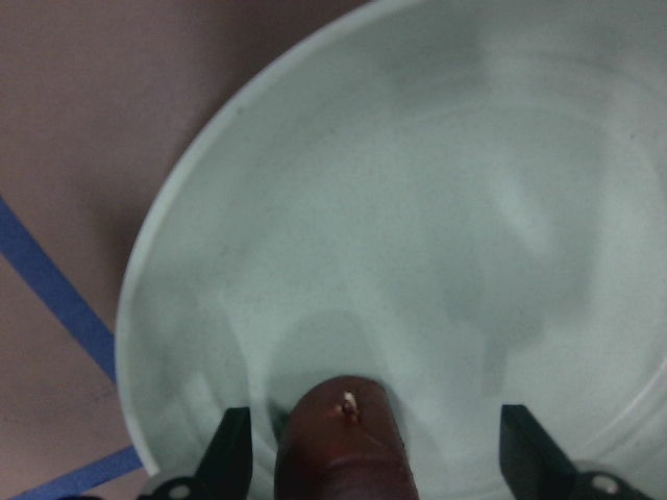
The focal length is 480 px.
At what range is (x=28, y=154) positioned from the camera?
0.12 m

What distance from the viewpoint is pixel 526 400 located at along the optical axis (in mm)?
168

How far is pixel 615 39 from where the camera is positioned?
108mm

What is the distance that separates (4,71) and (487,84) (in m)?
0.11

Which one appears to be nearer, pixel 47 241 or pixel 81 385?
pixel 47 241

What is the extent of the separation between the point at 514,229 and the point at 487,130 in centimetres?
3.1

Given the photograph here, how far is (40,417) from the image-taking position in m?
0.15

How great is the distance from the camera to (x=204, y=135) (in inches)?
3.69

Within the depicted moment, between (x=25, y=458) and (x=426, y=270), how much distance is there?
0.469 feet

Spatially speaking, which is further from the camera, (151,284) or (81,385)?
(81,385)

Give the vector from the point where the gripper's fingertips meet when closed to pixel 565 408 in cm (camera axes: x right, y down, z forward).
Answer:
(6.9, -0.1, 1.1)

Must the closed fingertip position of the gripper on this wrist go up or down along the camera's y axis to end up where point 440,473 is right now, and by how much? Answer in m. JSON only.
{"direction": "down", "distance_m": 0.024}

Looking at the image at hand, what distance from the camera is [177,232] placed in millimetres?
109

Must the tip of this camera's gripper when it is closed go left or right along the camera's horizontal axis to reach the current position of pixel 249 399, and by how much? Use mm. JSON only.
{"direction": "left", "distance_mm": 39}

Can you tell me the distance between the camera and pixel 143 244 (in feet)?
0.33

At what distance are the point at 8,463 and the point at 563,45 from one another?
0.665ft

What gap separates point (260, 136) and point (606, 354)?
0.14 m

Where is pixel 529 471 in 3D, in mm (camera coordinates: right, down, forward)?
(50, 58, 126)

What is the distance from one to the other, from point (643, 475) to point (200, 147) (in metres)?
0.19

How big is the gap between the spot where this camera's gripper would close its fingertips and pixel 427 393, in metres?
0.02

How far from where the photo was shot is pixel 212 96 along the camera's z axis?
0.382ft

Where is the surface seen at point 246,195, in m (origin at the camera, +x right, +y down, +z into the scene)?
(-0.023, -0.013, 0.119)

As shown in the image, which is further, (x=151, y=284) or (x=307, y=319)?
(x=307, y=319)

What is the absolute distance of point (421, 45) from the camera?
10.4 centimetres

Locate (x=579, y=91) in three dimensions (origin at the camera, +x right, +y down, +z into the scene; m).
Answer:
(0.061, -0.040, 0.121)
